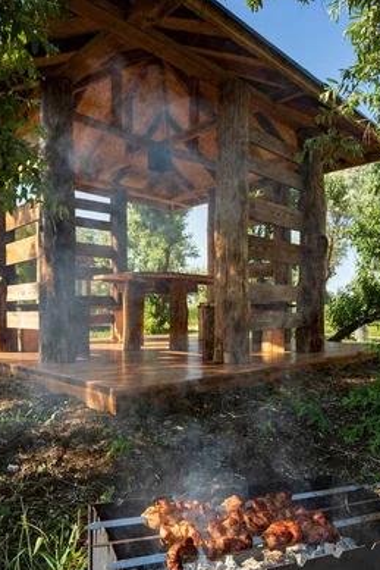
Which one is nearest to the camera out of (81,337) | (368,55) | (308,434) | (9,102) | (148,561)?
(148,561)

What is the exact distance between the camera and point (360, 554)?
1.20 metres

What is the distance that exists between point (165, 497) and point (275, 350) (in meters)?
4.91

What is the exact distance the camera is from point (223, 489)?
1.75 metres

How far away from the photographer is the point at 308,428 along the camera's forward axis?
11.6 feet

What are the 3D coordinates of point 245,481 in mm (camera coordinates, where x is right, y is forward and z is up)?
(363, 2801, -1278)

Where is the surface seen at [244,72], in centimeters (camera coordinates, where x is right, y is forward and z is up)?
(60, 509, 230)

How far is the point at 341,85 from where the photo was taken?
4.45m

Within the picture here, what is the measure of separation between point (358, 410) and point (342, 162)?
459 cm

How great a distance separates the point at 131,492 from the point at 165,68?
554cm

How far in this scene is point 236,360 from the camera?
479cm

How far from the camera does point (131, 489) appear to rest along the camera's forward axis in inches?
101

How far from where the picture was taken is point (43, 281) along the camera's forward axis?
196 inches

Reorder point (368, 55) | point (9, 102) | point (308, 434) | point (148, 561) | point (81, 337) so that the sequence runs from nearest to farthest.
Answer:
point (148, 561) < point (9, 102) < point (308, 434) < point (368, 55) < point (81, 337)

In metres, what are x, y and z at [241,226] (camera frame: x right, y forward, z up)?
(0.56, 4.89, 0.61)

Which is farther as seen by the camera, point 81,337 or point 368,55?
point 81,337

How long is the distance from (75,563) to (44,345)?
3.15m

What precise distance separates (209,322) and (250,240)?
134cm

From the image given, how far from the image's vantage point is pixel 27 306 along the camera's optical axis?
6.66m

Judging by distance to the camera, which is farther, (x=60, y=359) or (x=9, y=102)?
(x=60, y=359)

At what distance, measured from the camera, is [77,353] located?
5397 mm

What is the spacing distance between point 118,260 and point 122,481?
5.37 m
